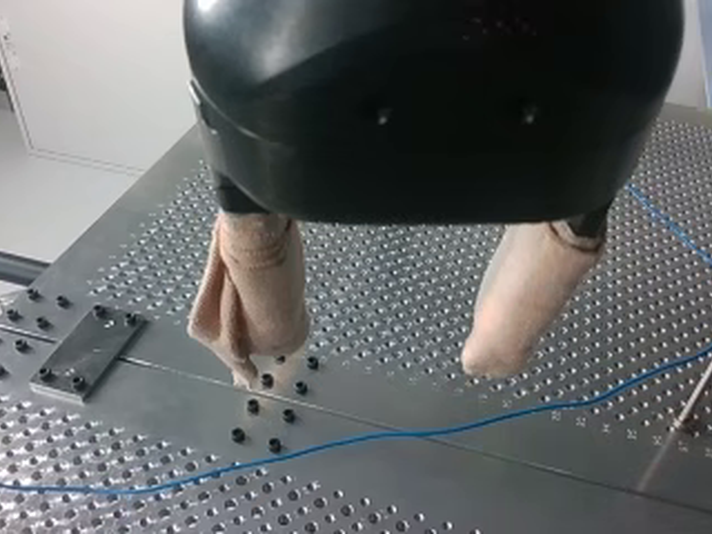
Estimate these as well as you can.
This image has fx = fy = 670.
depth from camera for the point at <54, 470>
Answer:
roughly 48.8 centimeters
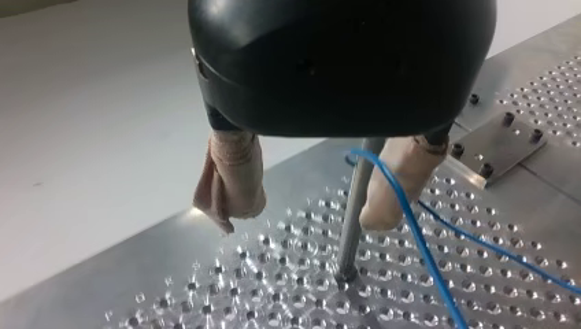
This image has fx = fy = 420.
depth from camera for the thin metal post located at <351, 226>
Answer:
roughly 24.8 centimeters
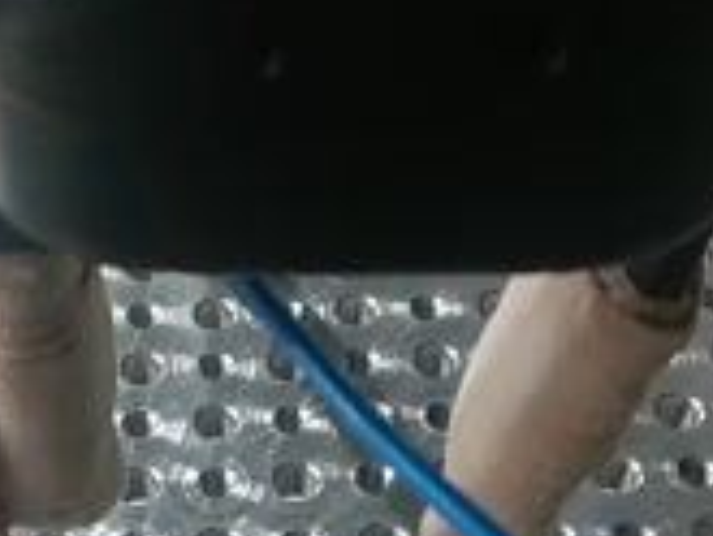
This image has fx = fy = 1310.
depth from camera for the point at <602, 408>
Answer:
roughly 14.8 centimeters
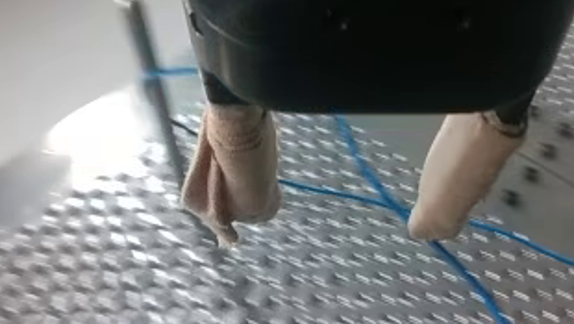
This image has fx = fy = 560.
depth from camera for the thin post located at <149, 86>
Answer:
roughly 31.4 centimeters
